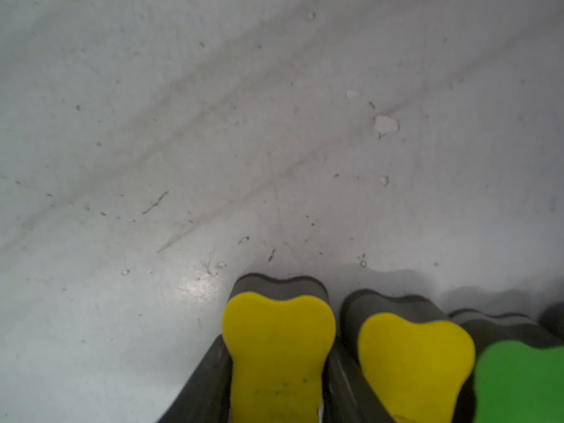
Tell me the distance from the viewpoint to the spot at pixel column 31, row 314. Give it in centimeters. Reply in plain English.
I'd estimate 9.9 cm.
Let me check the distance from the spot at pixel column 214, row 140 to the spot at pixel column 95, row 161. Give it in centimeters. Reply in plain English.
It's about 4.7 cm.
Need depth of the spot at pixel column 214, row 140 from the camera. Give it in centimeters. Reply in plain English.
The camera is 8.7 cm from the spot at pixel column 214, row 140.
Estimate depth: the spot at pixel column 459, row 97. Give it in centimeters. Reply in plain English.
Somewhere near 8.4 cm.
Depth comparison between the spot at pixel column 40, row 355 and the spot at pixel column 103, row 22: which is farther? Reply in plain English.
The spot at pixel column 40, row 355 is further away.
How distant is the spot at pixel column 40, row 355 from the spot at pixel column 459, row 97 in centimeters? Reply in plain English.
It's about 19.6 cm.
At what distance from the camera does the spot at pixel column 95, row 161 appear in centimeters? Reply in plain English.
It's about 8.9 cm away.
